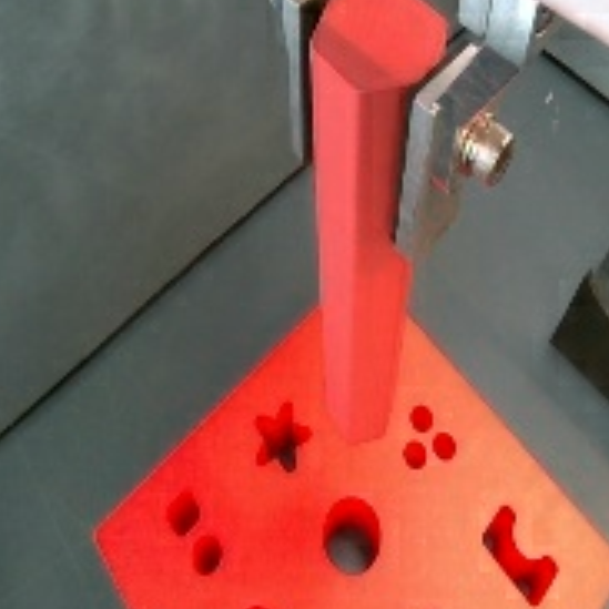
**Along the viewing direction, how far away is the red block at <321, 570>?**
approximately 31.3 cm

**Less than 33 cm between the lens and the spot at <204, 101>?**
no

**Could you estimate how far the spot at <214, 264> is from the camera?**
approximately 46.8 cm

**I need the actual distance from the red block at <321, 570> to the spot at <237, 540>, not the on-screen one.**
approximately 5.2 cm

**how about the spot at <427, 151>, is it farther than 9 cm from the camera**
yes

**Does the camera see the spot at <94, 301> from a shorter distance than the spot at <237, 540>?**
no

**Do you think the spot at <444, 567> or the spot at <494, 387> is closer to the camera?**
the spot at <444, 567>

